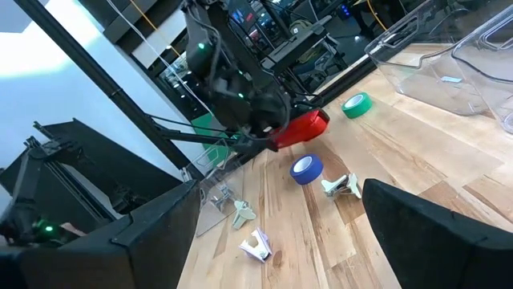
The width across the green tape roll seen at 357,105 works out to 5.9 cm.
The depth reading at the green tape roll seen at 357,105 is 55.0 cm.
